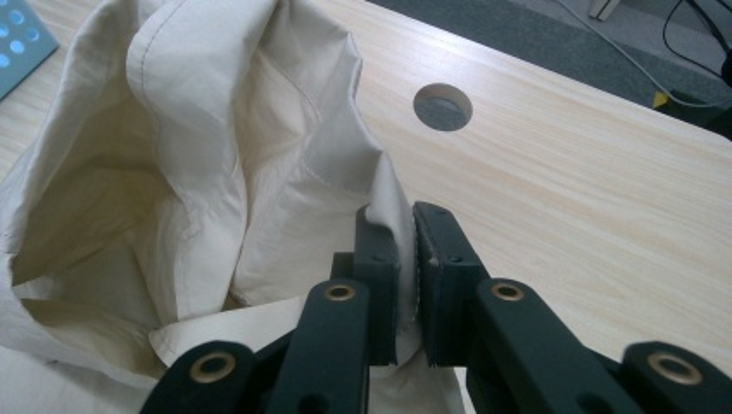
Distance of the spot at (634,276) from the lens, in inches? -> roughly 10.4 in
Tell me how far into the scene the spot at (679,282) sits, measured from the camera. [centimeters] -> roughly 26.6 cm
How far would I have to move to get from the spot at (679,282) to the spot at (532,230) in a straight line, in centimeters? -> roughly 10.8 cm
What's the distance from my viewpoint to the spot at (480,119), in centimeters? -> roughly 31.1 cm
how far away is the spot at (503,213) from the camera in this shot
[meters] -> roughly 0.278 m
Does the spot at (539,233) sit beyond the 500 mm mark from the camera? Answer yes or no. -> no
